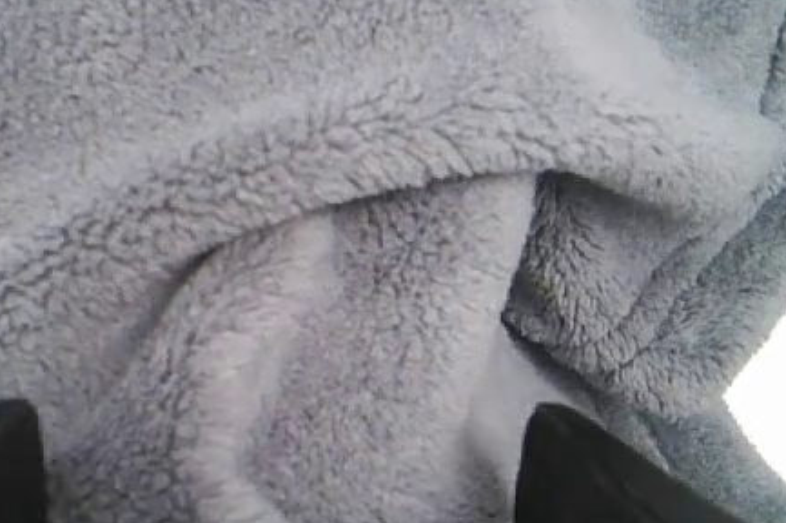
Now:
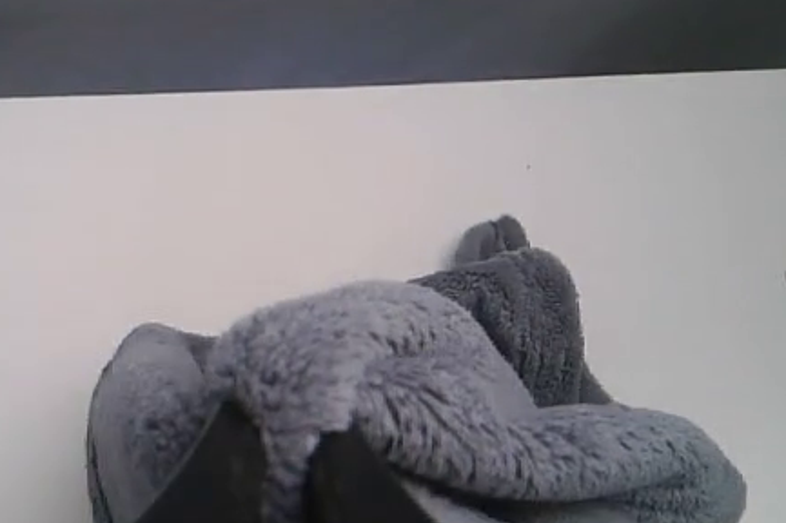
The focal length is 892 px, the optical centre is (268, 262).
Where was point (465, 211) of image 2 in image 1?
out of view
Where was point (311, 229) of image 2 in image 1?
out of view
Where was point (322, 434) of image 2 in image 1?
on the gripper
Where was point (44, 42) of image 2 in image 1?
out of view
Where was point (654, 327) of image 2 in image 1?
out of view
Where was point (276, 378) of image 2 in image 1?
moved
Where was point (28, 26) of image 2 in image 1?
out of view
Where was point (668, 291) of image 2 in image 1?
out of view
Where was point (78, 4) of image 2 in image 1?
out of view
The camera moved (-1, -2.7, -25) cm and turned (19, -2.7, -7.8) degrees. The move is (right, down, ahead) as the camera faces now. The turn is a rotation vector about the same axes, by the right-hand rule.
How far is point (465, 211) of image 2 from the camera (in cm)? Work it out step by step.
In image 1: out of view, so can't triangulate
Depth ≈ 50.9 cm
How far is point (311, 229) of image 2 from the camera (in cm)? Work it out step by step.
In image 1: out of view, so can't triangulate
Depth ≈ 52.2 cm
